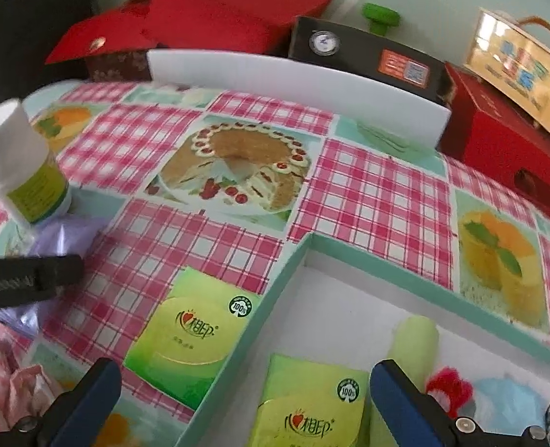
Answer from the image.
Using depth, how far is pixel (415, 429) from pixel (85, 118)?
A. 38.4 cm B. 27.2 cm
A. 38.4 cm
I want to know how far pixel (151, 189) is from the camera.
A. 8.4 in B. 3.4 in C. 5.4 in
A. 8.4 in
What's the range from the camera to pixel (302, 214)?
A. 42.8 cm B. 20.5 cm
B. 20.5 cm
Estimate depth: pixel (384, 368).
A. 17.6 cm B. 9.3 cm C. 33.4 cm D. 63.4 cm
B. 9.3 cm
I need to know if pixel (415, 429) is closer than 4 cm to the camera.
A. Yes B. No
B. No
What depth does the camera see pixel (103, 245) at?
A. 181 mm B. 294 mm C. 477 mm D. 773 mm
A. 181 mm
